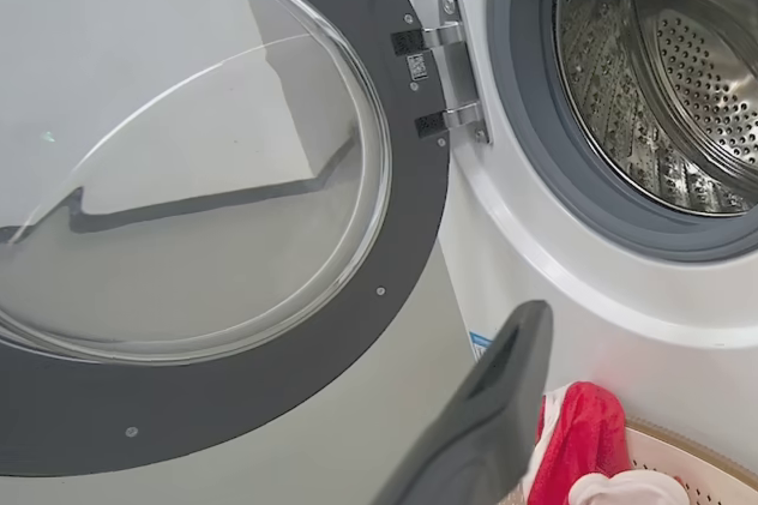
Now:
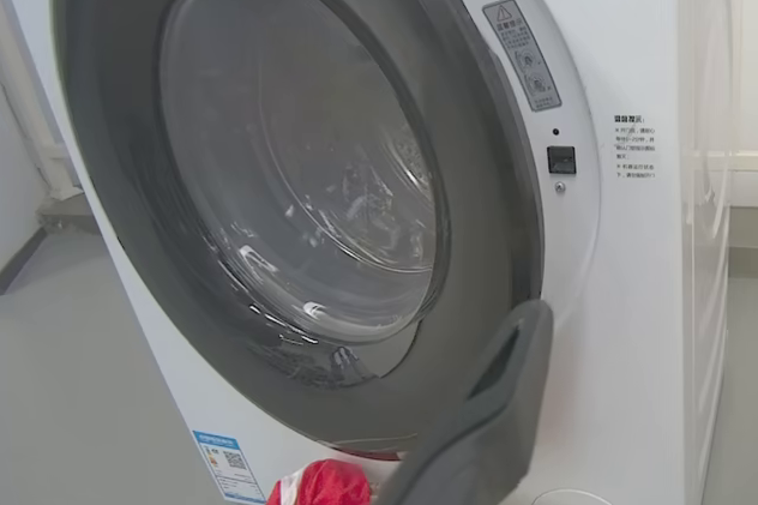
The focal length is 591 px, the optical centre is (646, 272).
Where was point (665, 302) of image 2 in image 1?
out of view
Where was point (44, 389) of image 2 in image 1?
hidden
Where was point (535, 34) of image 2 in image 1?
out of view
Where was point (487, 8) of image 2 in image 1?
out of view
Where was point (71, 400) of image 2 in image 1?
hidden
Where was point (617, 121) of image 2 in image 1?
out of view
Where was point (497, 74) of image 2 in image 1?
out of view
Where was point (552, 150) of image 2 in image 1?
out of view
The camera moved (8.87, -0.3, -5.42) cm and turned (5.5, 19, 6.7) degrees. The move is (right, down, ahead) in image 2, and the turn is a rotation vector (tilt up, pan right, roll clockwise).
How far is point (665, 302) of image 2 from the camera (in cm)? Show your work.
Match in image 1: out of view, so can't triangulate
Depth ≈ 47.5 cm
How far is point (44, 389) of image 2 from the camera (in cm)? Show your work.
Match in image 1: hidden, so can't triangulate
Depth ≈ 102.5 cm
